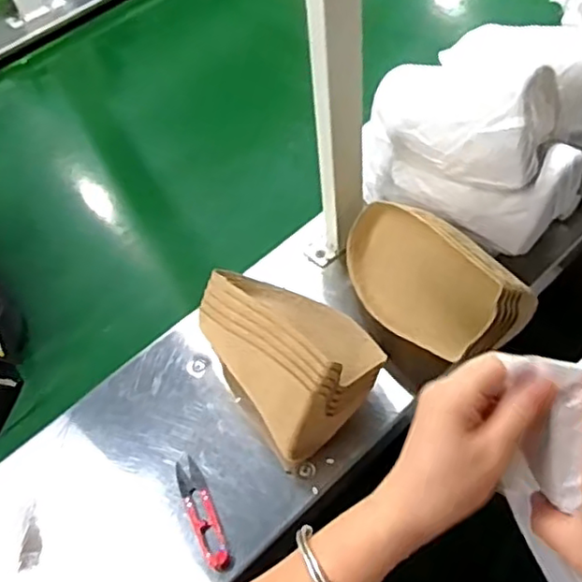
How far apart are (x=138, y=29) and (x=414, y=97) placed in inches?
22.70

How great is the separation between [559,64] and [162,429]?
0.490 m

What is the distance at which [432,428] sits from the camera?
0.363 m

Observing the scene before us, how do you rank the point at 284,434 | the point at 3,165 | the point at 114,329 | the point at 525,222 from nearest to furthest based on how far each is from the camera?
the point at 284,434, the point at 525,222, the point at 114,329, the point at 3,165

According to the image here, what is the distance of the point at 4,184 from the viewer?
33.18 inches

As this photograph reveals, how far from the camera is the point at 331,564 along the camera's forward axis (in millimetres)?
364

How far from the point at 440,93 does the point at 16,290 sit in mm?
514

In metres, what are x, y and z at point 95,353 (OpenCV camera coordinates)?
(-0.207, 0.068, 0.692)

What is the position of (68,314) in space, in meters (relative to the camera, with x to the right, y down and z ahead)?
(-0.245, 0.029, 0.724)

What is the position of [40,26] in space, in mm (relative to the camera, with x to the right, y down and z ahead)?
(-373, -392, 1013)

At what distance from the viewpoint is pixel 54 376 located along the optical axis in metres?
0.686

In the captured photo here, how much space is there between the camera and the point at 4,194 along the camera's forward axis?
834mm

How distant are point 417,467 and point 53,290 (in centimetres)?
52.5

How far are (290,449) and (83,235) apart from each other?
0.399m

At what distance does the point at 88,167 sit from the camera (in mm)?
857

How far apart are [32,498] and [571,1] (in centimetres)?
88.4

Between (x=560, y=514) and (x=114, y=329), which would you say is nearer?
(x=560, y=514)

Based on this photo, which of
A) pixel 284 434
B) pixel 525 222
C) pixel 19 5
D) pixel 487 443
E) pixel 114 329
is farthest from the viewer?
pixel 19 5

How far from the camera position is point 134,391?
626 millimetres

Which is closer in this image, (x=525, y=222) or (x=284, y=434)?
(x=284, y=434)

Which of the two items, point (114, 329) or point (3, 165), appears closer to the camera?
point (114, 329)

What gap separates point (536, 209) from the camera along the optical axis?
0.576m

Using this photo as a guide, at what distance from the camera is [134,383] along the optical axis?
0.633 metres
